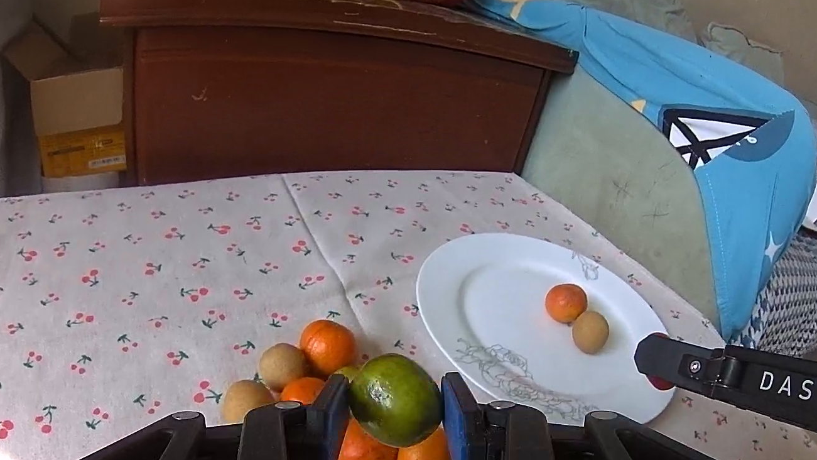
Is the white plate or the cardboard box the nearer one?
The white plate

I need the width of the green fruit @ <396, 403>. Use mm.
29 mm

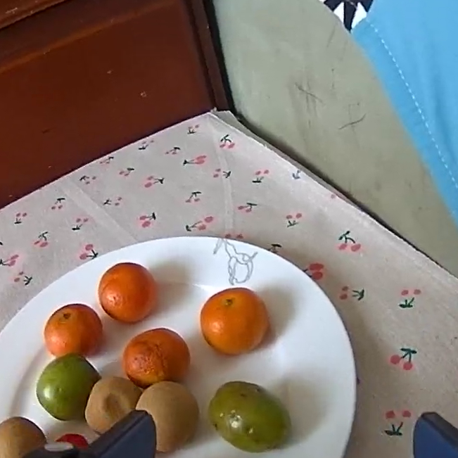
I need the width of the orange @ <233, 317>. Use mm.
31 mm

